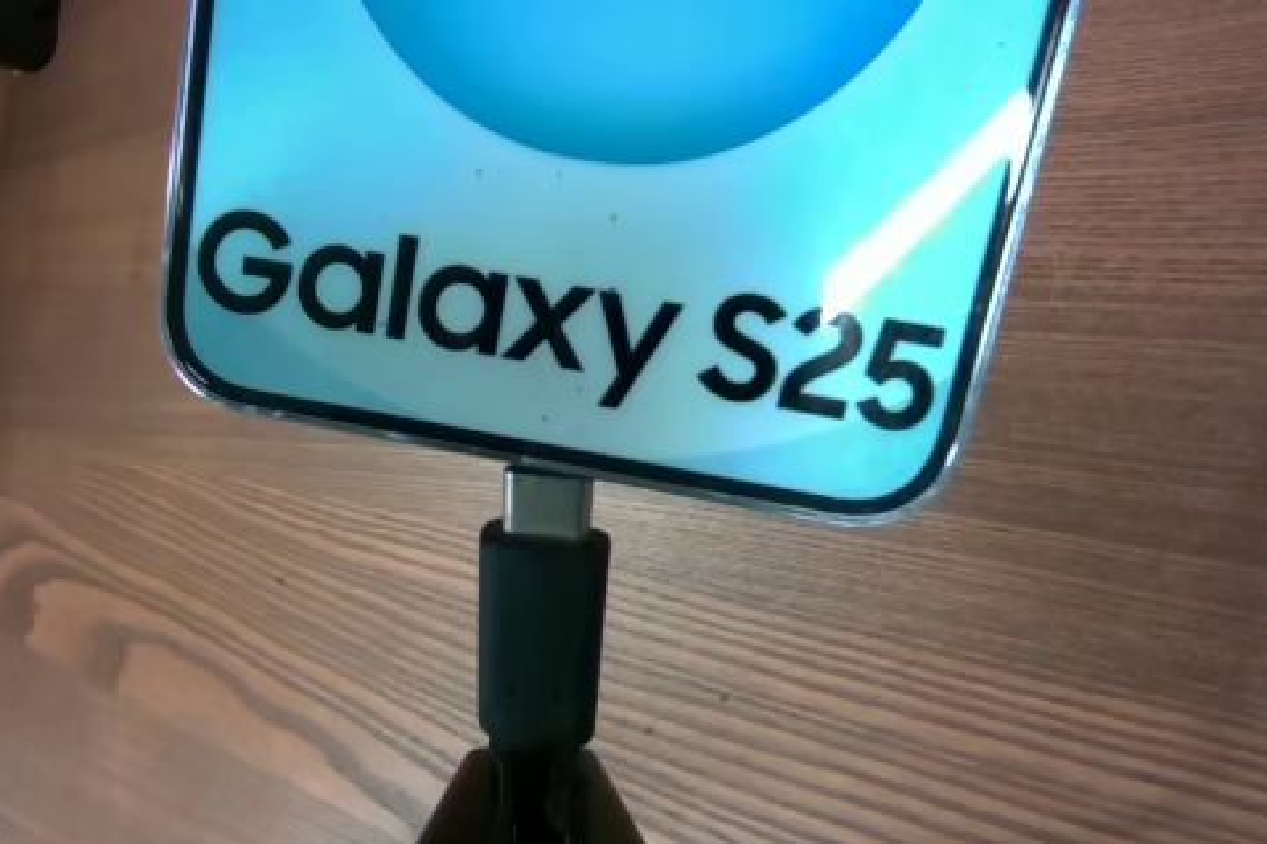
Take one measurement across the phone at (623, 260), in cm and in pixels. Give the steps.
Real size ≈ 7.3 cm
Edge pixels: (167, 260), (1011, 260)
Size in pixels = 1011 - 167 = 844 px
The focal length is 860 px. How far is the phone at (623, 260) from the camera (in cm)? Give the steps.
Depth = focal length × real size / size in pixels = 860 × 7.3 / 844 = 7.4 cm
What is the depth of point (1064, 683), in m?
0.265
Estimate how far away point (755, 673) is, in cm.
31.9
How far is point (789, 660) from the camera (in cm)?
31.3
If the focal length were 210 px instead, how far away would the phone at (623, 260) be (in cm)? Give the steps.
Depth = focal length × real size / size in pixels = 210 × 7.3 / 844 = 1.8 cm
